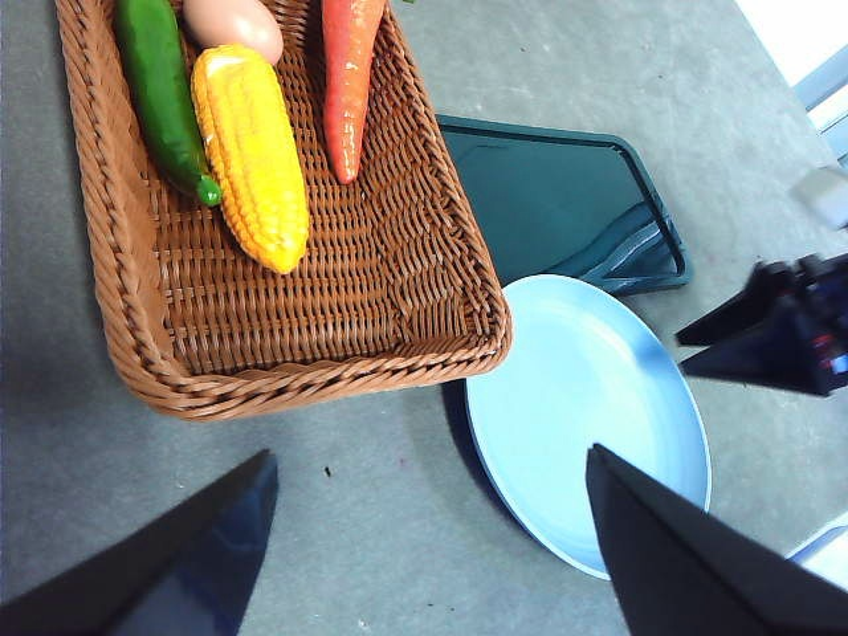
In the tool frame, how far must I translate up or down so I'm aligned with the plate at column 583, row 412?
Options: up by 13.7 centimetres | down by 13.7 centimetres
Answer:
down by 13.7 centimetres
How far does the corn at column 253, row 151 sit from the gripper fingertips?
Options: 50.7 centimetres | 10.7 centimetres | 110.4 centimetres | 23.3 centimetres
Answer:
23.3 centimetres
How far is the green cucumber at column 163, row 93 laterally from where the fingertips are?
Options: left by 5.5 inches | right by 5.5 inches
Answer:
left by 5.5 inches
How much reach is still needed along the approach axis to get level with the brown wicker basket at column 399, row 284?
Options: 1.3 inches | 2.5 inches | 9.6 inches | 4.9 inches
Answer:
9.6 inches
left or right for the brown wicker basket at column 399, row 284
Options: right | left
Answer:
left
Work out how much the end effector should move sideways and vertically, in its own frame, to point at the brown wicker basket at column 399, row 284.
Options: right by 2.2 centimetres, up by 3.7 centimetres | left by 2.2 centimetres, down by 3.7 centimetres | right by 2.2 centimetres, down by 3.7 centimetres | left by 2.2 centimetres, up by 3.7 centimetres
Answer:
left by 2.2 centimetres, down by 3.7 centimetres
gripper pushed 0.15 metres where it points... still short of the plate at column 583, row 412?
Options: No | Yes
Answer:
Yes
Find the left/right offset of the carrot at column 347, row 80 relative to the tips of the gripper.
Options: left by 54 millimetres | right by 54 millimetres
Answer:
left by 54 millimetres
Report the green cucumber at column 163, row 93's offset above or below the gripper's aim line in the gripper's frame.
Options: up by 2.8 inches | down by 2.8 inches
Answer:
up by 2.8 inches
